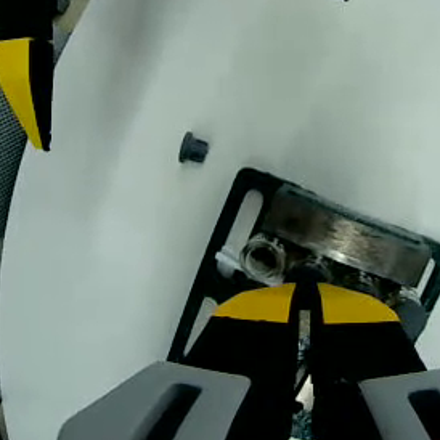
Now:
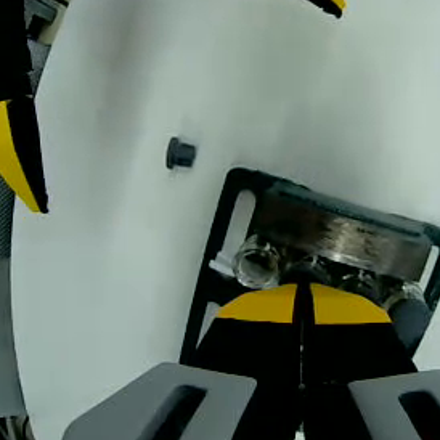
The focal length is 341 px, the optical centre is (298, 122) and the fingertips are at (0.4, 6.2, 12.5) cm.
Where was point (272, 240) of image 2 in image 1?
[279, 236]
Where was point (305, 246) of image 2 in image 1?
[311, 245]
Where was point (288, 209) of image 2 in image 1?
[296, 208]
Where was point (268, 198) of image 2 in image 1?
[278, 196]
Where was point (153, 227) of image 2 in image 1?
[158, 220]
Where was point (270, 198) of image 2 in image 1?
[280, 196]
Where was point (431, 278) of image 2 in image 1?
[426, 288]
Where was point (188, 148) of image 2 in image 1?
[202, 144]
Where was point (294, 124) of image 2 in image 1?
[304, 129]
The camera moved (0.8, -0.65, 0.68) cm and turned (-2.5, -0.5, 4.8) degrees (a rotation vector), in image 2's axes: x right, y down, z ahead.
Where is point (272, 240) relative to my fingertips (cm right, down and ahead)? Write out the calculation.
Match in image 1: (279, 236)
Lens distortion: small
Corrected for the turn = (279, 236) rotated by (2.5, 0.5, -4.8) degrees = (291, 221)
Disparity in x = 291 - 272 = 19 px
Pixels from centre = 291 - 298 = -7 px
Depth = (focal length * move right - pixels from centre * move ahead) / disparity = (341 * 0.8 - (-7) * 0.68) / 19 = (272.8 - (-4.76)) / 19 = 277.56 / 19 = 14.6 cm
Right of the camera: about -1.2 cm
Down from the camera: about 5.3 cm
From the fingertips = (right, down, depth) - fingertips = (-1.2, 5.3, 14.6) - (0.4, 6.2, 12.5) = (-1.6, -0.9, 2.1) cm
If I closed now, would that point be between the fingertips? no
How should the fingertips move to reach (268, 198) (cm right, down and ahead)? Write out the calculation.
Match in image 1: (278, 196)
Lens distortion: small
Corrected for the turn = (278, 196) rotated by (2.5, 0.5, -4.8) degrees = (287, 182)
Disparity in x = 287 - 268 = 19 px
Pixels from centre = 287 - 298 = -11 px
Depth = (focal length * move right - pixels from centre * move ahead) / disparity = (341 * 0.8 - (-11) * 0.68) / 19 = (272.8 - (-7.48)) / 19 = 280.28 / 19 = 14.8 cm
Right of the camera = (x - centre x) * depth / focal length = (268 - 298) * 14.8 / 341 = -1.3 cm
Down from the camera = (y - centre y) * depth / focal length = (198 - 122) * 14.8 / 341 = 3.3 cm
From the fingertips = (right, down, depth) - fingertips = (-1.3, 3.3, 14.8) - (0.4, 6.2, 12.5) = (-1.7, -2.9, 2.3) cm
If I closed now, would that point be between the fingertips? no
